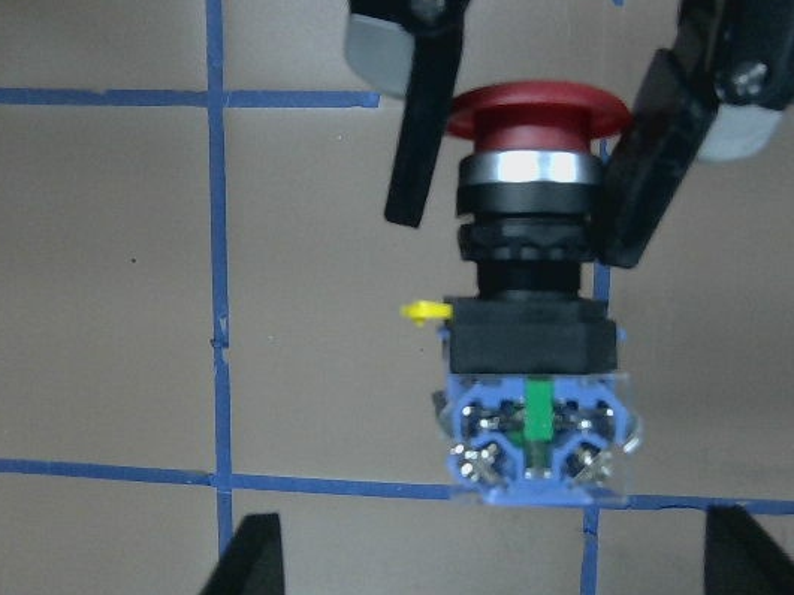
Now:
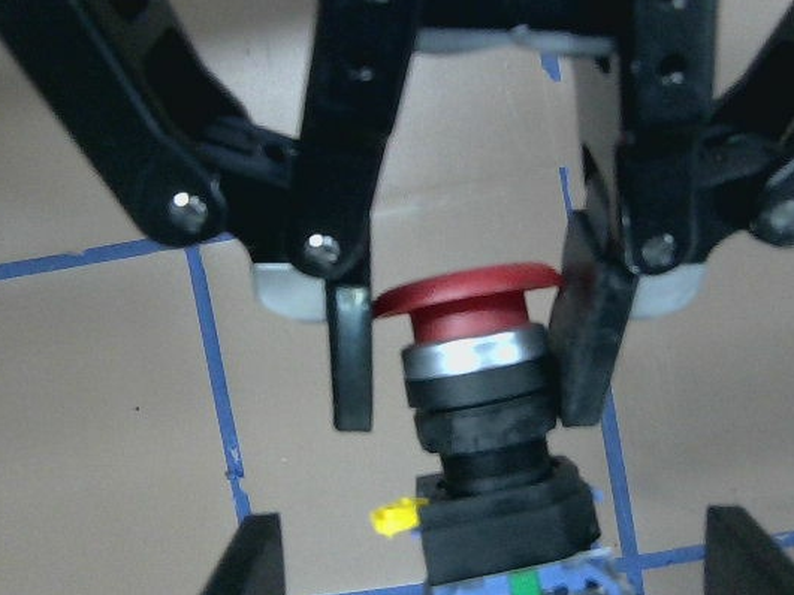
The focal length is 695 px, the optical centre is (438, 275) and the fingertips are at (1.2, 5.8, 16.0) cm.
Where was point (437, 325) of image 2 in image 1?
[503, 134]
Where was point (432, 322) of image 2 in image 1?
[499, 131]
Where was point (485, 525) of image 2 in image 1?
[514, 328]
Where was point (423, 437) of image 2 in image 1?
[467, 244]
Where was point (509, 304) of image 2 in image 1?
[576, 129]
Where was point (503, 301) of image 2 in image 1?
[571, 124]
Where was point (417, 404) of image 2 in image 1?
[467, 210]
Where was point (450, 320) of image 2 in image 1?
[517, 131]
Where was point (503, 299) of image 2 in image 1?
[572, 122]
